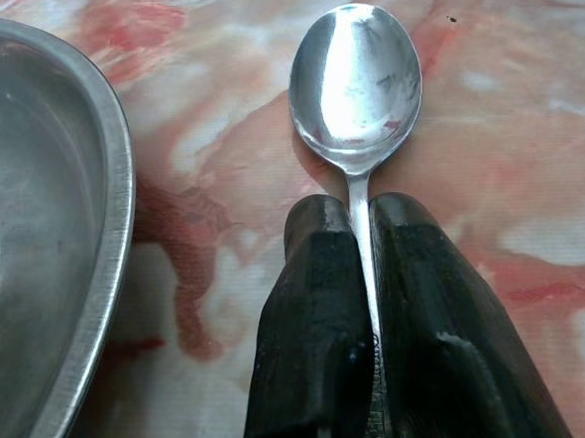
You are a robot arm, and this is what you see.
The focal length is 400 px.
<question>What's the z-distance of the silver spoon at (355, 78) from the camera?</question>
<answer>roughly 128 mm</answer>
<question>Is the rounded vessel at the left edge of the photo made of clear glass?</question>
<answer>No, it appears to be metal.</answer>
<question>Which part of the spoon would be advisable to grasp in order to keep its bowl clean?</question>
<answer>Its handle.</answer>
<question>how far away is the surface at (205, 185) from the camera in this shot</question>
<answer>roughly 123 mm</answer>
<question>So how far away from us is the surface at (559, 1) in this picture?</question>
<answer>roughly 167 mm</answer>
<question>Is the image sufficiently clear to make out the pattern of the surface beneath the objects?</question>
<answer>Yes, the image is clear enough to show the surface's mottled pattern.</answer>
